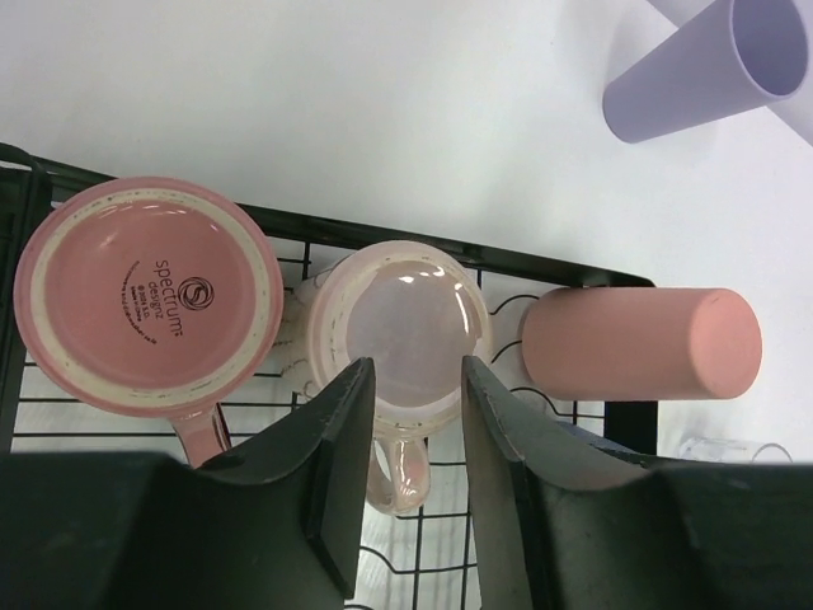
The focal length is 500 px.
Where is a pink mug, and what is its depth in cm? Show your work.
Pixel: (147, 282)
Edge pixels: (93, 405), (216, 193)
Apparent size = √((216 - 93)² + (405 - 193)²) = 245 px
Actual size ≈ 8.3 cm
Depth = focal length × actual size / apparent size = 500 × 8.3 / 245 = 16.9 cm
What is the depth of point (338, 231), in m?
0.277
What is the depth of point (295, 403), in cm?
30.2
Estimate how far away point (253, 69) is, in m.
0.327
